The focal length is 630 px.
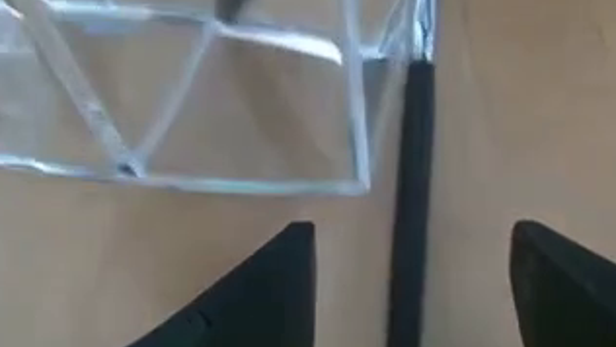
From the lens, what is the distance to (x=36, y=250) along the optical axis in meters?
0.134

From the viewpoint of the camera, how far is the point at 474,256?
0.123 metres

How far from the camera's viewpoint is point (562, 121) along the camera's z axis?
0.140 metres

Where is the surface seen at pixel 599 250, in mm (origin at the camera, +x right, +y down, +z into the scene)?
(57, 15, 121)

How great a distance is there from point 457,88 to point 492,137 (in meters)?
0.016

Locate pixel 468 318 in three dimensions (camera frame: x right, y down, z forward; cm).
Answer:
(3.0, 2.7, 11.6)

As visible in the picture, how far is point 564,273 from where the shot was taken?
83 millimetres

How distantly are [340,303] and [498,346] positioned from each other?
30mm

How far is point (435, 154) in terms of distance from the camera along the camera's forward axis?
0.451ft

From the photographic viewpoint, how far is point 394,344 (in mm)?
114

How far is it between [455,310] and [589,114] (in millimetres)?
58

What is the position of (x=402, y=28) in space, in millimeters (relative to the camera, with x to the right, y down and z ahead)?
(24, -37, 160)

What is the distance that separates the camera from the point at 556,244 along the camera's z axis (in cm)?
9.3

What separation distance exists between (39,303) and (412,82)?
9.3cm

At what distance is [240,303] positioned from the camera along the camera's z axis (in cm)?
7.5

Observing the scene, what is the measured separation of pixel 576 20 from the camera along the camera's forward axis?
157 millimetres
